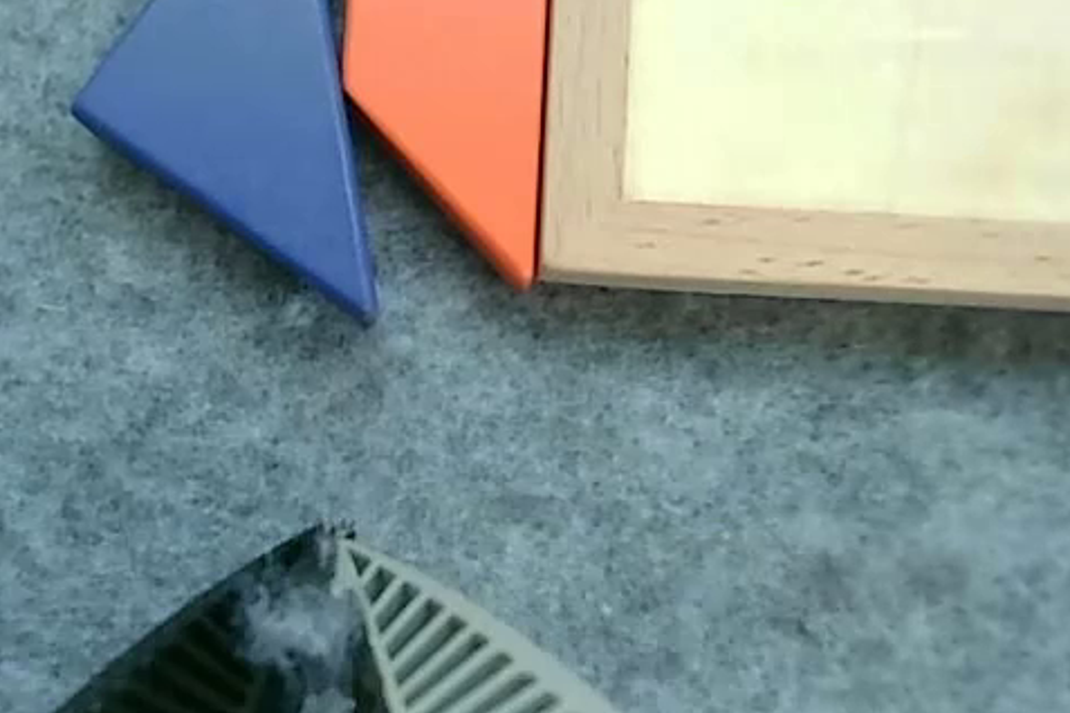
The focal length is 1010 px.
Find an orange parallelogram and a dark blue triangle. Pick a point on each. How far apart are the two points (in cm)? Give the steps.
Orange parallelogram: at (445, 34), depth ≈ 12.9 cm
Dark blue triangle: at (216, 95), depth ≈ 12.8 cm
Offset across the image ≈ 3.0 cm
Depth offset = 12.9 − 12.8 = 0.1 cm
Total distance = √(offset across the image² + depth offset²) = √(3.0² + 0.1²) = 3.0 cm
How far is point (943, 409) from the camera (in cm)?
13.1
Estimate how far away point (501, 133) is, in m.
0.128
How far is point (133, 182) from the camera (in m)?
0.137
